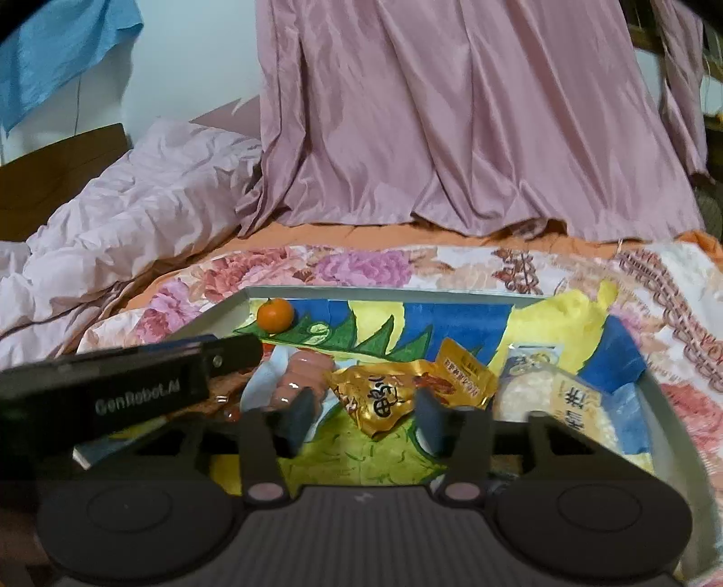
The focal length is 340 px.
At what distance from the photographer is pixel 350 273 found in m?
0.385

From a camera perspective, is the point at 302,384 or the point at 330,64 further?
the point at 330,64

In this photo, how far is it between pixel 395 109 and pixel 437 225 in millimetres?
320

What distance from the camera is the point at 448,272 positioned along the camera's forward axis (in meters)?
0.362

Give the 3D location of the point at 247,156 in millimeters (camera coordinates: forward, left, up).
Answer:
(806, 323, 430)

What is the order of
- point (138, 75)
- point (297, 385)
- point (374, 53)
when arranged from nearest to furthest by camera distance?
point (297, 385)
point (374, 53)
point (138, 75)

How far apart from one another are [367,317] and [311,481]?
0.180m

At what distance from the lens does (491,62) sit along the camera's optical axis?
1.789 ft

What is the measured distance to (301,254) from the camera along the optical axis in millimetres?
459

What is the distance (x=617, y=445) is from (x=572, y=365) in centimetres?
9.5

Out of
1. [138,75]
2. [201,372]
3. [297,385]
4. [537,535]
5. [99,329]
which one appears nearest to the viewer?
[537,535]

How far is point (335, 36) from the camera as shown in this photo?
62.8cm

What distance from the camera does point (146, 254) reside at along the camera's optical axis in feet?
1.813

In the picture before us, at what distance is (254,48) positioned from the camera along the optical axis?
2.910ft

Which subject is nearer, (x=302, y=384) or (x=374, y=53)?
(x=302, y=384)

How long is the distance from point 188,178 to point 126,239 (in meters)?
0.235

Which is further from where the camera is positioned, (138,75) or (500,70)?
(138,75)

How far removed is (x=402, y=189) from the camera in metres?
0.701

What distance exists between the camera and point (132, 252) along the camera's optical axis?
0.527 meters

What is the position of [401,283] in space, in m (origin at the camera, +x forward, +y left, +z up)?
(0.361, -0.040, 0.033)

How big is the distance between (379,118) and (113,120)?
1472mm

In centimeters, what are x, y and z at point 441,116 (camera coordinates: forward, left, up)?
(56.9, -15.1, 39.2)

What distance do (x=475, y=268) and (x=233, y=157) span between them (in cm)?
72.6
